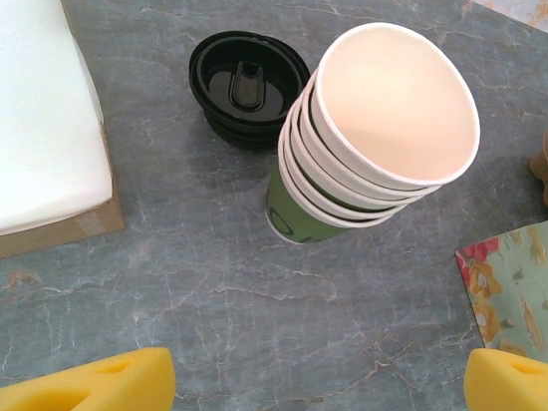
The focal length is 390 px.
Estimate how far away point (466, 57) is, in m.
0.473
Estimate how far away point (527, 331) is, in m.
0.319
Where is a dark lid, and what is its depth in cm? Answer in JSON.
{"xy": [249, 76], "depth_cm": 30.9}
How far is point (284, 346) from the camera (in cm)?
30.7
